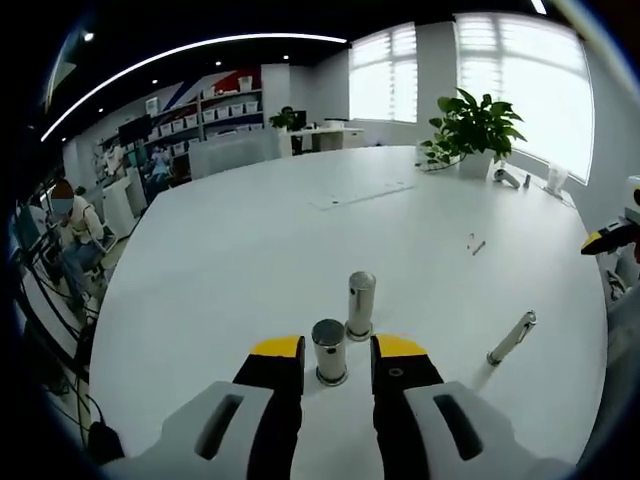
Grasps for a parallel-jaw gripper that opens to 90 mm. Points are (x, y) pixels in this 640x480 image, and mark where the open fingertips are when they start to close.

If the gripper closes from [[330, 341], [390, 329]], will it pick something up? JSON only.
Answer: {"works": false, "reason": "finger_hits_object"}

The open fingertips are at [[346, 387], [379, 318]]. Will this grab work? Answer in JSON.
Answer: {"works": false, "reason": "blocked"}

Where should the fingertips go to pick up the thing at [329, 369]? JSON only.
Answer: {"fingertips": [[291, 369], [366, 339]]}

